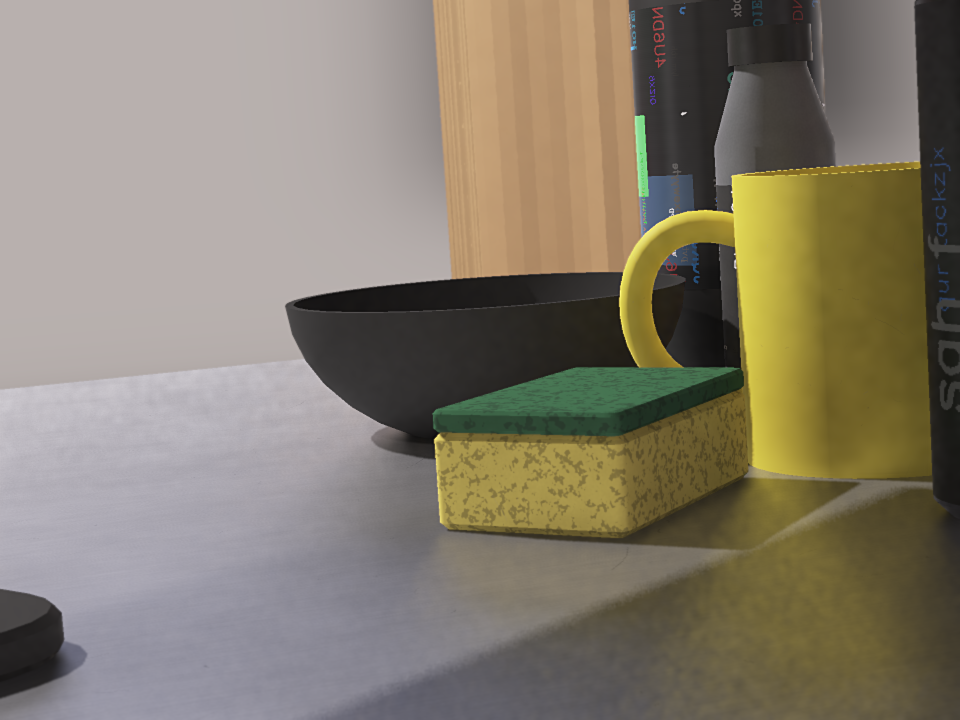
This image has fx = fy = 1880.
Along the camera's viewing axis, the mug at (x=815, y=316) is 537 millimeters out.
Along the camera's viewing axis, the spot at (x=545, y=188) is 3023 millimeters out.
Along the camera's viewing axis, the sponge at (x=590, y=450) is 478 millimeters out.
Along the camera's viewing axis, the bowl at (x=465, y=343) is 612 millimeters out.
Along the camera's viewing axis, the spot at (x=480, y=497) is 496 millimeters out.
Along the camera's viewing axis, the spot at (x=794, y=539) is 465 millimeters out.
